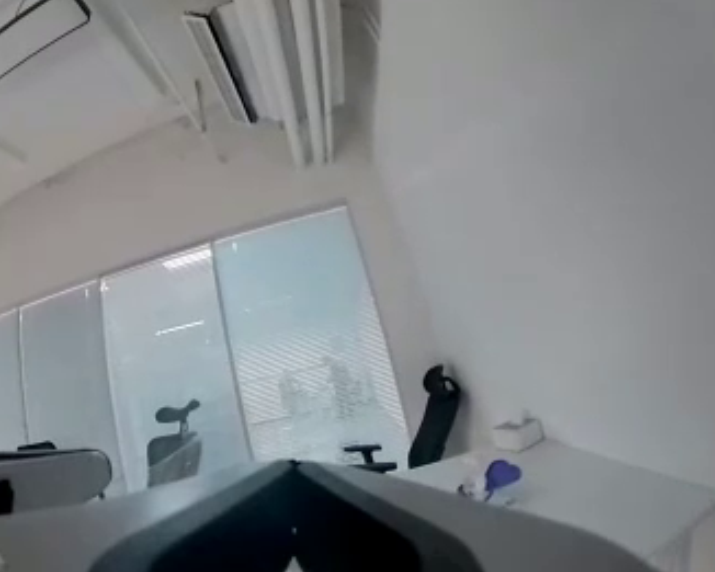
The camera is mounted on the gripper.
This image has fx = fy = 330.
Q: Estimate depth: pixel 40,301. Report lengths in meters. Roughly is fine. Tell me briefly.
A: Relative to the camera, pixel 40,301 sits at a depth of 2.07 m.
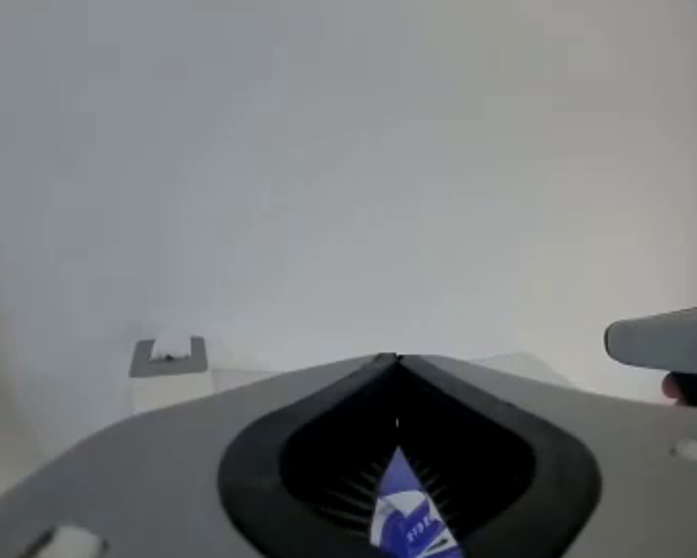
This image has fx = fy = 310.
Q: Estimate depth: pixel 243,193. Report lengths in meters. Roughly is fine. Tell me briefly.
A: Relative to the camera, pixel 243,193 sits at a depth of 0.47 m.
